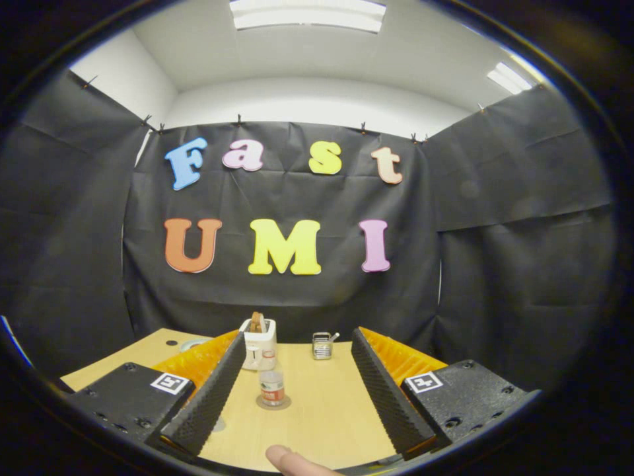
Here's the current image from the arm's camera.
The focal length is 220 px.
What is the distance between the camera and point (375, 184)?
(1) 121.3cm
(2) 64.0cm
(1)
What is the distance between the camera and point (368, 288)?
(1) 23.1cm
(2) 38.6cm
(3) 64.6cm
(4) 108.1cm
(4)
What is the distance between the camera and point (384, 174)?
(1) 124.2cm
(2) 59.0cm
(1)
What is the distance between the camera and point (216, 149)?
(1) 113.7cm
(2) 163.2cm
(1)
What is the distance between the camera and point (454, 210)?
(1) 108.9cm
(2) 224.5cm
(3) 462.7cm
(1)
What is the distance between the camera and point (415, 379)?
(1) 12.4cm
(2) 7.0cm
(2)
